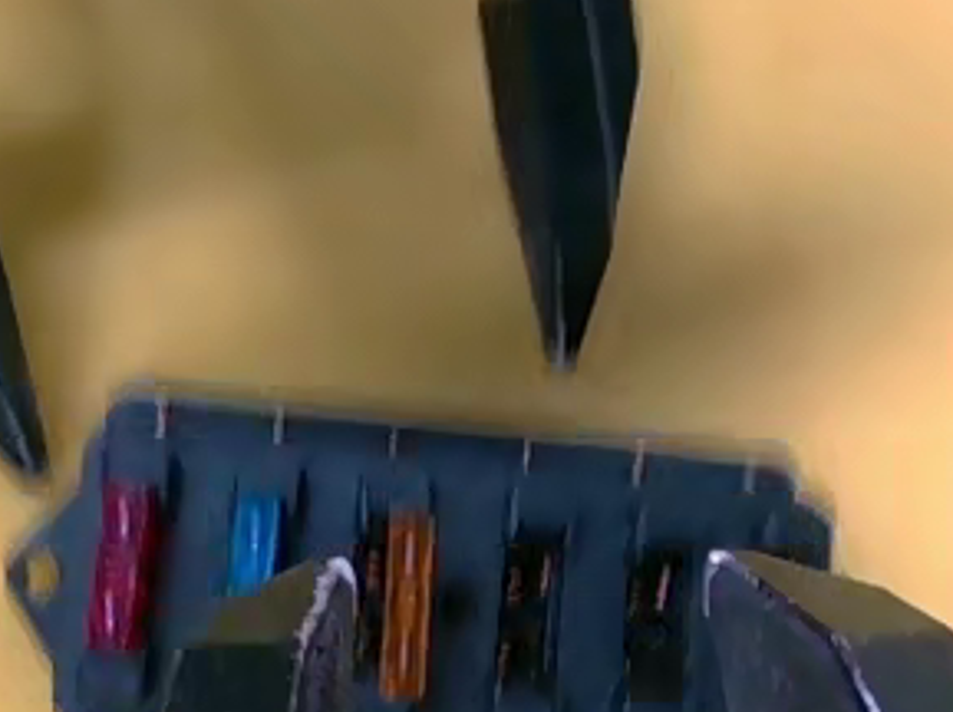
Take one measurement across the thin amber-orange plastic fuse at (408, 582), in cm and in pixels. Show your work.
True size ~ 2.4 cm
Opposite edges: (402, 701), (413, 513)
Size in the image = sqrt((413 - 402)**2 + (701 - 513)**2) = 188 px
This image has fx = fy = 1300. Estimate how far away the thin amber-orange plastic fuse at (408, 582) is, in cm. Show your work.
Distance from the camera = focal length * true size / size in the image = 1300 * 2.4 / 188 = 16.6 cm
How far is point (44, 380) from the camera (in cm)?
17.7
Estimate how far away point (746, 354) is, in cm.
18.6
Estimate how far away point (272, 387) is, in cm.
18.0
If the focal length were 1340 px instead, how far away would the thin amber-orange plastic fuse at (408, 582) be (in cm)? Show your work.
Distance from the camera = focal length * true size / size in the image = 1340 * 2.4 / 188 = 17.1 cm
